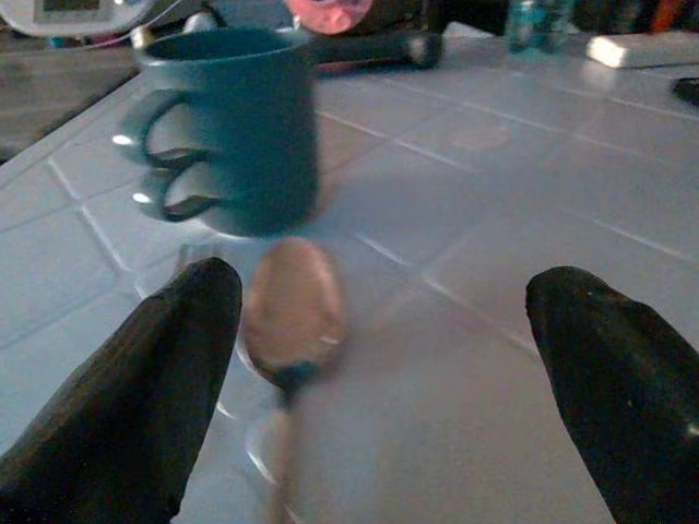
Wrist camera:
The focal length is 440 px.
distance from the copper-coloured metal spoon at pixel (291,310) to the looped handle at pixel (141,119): 89 mm
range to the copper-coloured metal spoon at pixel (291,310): 162 mm
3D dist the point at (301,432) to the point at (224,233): 113 mm
